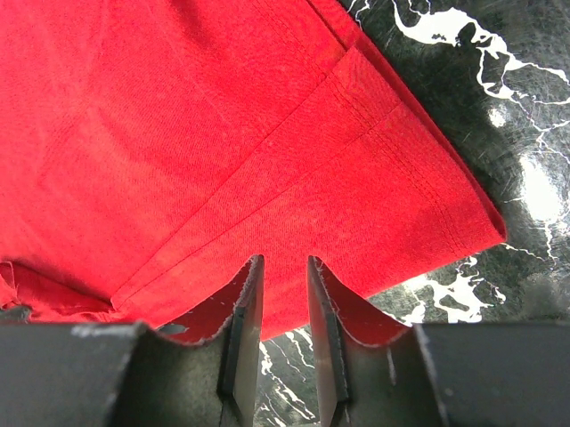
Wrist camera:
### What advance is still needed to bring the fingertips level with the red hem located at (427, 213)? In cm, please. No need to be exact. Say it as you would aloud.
Five centimetres.

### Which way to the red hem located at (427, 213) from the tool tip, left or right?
Right.

